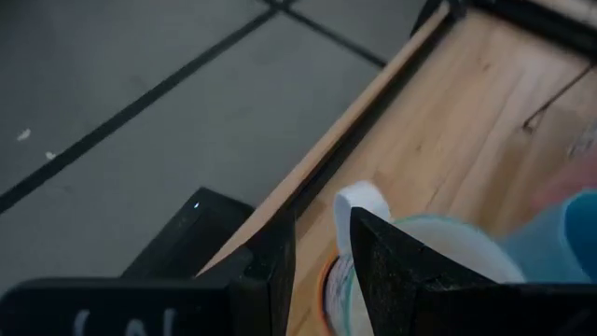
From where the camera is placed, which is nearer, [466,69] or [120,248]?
[466,69]

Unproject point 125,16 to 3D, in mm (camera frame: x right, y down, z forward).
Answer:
(-1024, -902, 1748)

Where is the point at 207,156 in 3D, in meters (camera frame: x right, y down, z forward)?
(-0.409, -0.063, 1.328)

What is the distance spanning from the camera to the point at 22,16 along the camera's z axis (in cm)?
170.0

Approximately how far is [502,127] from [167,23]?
6.120 feet

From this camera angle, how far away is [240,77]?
156.0cm

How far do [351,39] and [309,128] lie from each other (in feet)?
2.31

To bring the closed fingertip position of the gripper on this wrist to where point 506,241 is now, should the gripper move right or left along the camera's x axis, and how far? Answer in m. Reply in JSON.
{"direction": "right", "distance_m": 0.174}

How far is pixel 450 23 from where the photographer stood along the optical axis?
1.683 feet

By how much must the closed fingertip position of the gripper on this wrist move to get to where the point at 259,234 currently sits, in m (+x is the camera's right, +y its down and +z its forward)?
(-0.021, -0.002, -0.028)

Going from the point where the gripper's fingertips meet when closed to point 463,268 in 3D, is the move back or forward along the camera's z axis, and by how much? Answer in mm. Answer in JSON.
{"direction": "back", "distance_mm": 46}

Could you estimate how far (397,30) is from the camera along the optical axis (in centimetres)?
184.7

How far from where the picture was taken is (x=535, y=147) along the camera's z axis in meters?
0.40

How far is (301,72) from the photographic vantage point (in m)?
1.61

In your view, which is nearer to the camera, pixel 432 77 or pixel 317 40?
pixel 432 77

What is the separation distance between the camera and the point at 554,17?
52.2 cm

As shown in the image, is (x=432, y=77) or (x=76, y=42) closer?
(x=432, y=77)

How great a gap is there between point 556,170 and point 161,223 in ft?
3.91

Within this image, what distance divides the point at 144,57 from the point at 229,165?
83.3 centimetres

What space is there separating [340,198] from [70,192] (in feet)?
4.67

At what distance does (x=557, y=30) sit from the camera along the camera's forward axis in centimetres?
51.0

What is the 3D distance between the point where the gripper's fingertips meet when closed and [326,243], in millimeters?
218

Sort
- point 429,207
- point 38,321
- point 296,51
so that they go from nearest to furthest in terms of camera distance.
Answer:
point 38,321, point 429,207, point 296,51

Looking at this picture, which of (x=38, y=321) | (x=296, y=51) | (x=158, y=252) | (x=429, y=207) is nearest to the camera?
(x=38, y=321)

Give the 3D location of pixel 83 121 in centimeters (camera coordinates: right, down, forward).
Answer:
(-100.2, -22.5, 138.0)

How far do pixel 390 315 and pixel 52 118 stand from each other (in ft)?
5.83

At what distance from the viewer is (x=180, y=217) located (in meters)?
0.69
